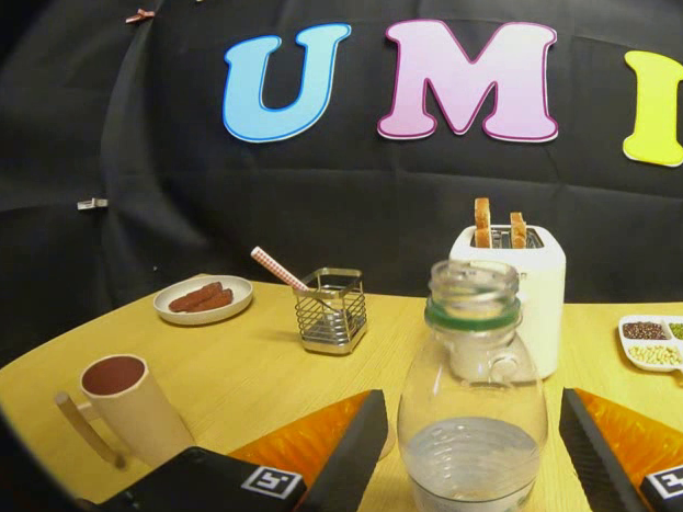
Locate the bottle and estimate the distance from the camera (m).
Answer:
[475,413], 0.107 m

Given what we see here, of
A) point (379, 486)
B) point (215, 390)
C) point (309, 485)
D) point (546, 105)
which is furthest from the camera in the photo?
point (546, 105)

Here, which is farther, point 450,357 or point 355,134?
point 355,134

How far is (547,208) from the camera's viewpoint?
1.844 feet

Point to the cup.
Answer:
[135,407]

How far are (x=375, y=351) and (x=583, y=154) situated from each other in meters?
0.531

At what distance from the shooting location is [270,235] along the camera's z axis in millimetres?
789

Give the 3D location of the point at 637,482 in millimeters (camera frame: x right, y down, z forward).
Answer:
(67, 71, 50)

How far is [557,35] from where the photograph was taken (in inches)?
18.91

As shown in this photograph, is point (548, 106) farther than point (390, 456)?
Yes

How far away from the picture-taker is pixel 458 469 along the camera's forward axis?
0.355 feet

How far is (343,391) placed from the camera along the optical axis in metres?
0.362

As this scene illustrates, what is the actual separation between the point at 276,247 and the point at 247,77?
45.1 centimetres

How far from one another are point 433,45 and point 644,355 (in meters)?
0.695

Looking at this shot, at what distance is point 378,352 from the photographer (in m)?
0.444

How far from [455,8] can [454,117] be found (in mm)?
290

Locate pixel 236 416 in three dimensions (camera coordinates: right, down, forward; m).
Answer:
(-0.124, 0.180, 0.328)

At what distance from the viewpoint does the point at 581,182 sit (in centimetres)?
52.9

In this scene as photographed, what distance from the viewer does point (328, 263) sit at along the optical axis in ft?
2.458
